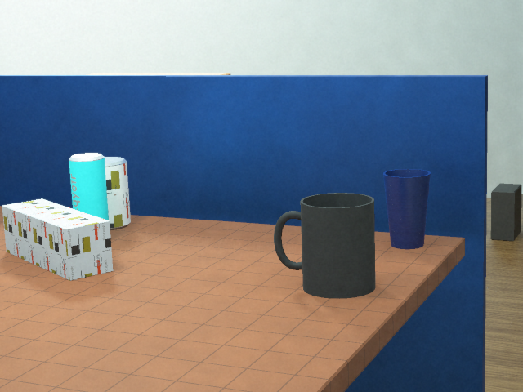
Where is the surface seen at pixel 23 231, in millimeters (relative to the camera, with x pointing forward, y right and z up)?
(1410, -341, -51)

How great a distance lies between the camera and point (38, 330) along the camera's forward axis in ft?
3.676

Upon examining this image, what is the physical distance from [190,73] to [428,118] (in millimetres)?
2098

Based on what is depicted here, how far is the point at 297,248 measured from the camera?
1431mm

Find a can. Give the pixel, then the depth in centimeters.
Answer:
(89, 184), 147.7 centimeters

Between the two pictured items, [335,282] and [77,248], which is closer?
[335,282]

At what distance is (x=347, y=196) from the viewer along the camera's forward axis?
125.4 centimetres

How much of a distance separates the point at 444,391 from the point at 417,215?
0.378 m

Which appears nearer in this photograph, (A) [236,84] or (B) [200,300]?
(B) [200,300]

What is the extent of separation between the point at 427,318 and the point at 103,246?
1.869ft

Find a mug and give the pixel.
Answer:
(333,244)

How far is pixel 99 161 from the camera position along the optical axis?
1480mm

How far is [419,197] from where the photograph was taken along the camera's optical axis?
138.5 cm

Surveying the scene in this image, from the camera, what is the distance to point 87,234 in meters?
1.316

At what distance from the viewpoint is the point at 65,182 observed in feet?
6.050

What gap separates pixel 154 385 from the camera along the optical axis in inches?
37.35

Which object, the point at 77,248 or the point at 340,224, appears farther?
the point at 77,248

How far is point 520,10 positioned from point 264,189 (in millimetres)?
3872

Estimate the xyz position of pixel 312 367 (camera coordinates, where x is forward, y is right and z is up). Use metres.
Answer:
(0.981, 0.051, -0.171)
